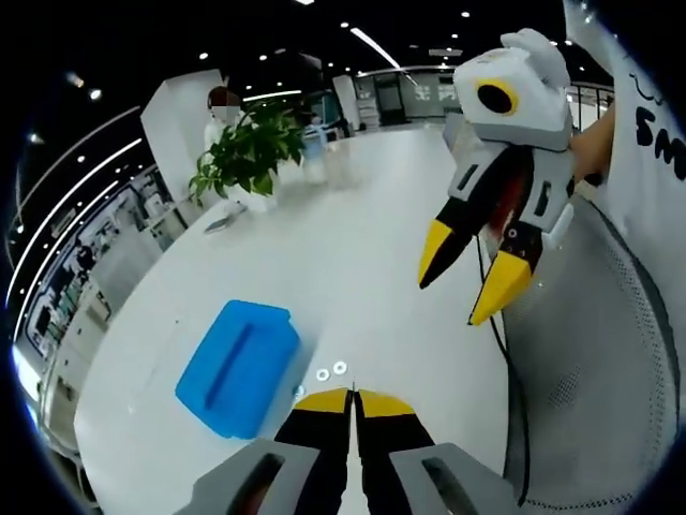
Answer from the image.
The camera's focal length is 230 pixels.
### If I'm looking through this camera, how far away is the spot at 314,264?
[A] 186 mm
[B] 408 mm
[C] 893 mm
B

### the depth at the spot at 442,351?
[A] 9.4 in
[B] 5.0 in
A

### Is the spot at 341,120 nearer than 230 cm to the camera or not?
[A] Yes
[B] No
A

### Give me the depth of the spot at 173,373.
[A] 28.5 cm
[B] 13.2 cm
A

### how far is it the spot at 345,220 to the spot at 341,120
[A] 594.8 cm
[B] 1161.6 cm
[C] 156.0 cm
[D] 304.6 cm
C

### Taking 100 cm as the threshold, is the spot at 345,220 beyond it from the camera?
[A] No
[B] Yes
A

